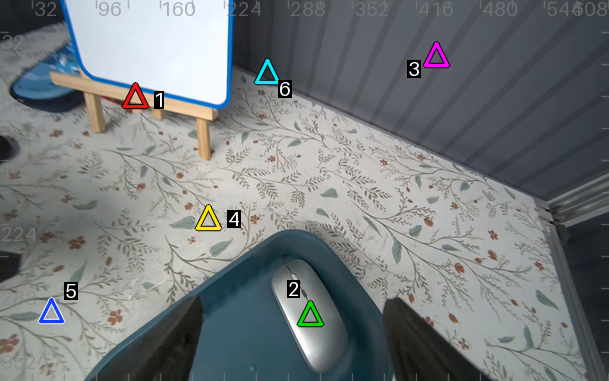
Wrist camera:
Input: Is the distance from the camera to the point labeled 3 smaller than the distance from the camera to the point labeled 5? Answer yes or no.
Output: No
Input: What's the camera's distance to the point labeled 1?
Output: 29.0 centimeters
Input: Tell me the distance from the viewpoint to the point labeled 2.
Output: 23.7 centimeters
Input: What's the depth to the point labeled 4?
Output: 30.6 centimeters
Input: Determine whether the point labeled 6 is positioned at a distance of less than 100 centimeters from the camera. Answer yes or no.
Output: Yes
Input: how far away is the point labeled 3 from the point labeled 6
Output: 36.4 centimeters
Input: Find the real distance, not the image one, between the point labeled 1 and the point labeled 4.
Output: 18.2 centimeters
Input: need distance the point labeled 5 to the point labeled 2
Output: 27.3 centimeters
